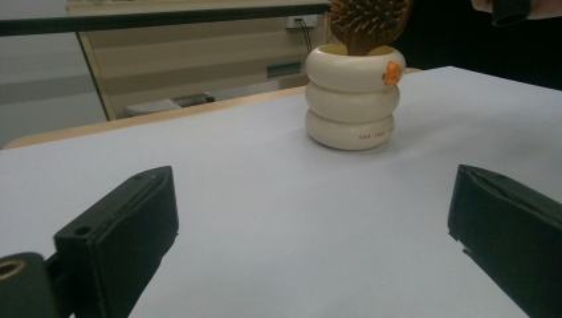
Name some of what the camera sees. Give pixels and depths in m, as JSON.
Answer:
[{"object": "cream holder", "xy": [351, 105], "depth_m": 0.280}]

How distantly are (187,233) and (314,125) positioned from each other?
0.174 metres

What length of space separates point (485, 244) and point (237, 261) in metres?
0.145

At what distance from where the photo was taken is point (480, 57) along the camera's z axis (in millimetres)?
899

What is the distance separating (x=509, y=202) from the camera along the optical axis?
68 millimetres

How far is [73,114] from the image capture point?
118.6 cm

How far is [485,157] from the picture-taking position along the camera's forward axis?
29.5cm

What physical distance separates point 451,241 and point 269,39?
1.450m

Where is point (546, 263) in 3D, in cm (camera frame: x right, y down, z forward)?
(5.8, 2.3, 6.2)

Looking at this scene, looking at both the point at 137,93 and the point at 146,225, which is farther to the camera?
the point at 137,93

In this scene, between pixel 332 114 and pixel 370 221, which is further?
pixel 332 114

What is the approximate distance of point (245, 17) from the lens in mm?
1064

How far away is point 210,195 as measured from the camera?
0.248m

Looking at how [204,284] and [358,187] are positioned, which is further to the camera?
[358,187]

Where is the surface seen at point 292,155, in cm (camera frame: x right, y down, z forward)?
(1.3, -0.3, 30.4)

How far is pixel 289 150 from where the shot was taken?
0.314 metres

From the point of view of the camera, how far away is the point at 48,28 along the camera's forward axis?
31.92 inches

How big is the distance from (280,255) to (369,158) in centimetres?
15.4
